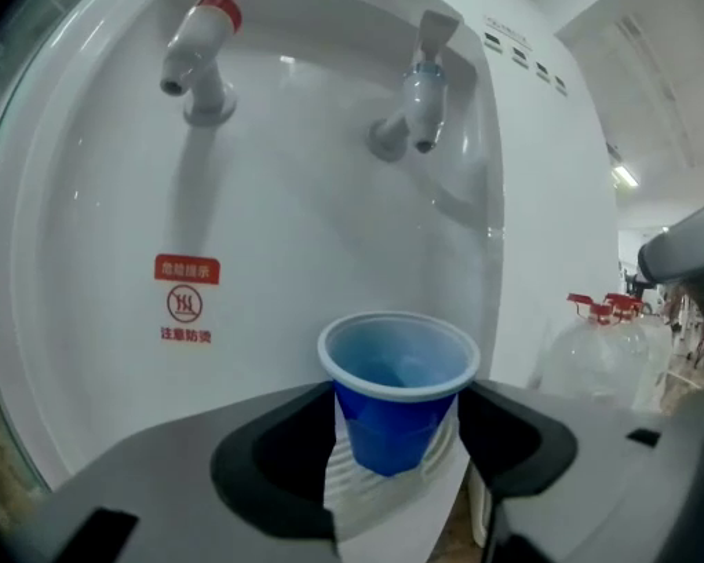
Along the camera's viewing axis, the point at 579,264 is 440 mm out.
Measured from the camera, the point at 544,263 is 432 mm away.
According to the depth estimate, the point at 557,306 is 434 mm from the camera.
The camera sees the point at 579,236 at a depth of 438 mm.
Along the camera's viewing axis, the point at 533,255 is 429 mm out.
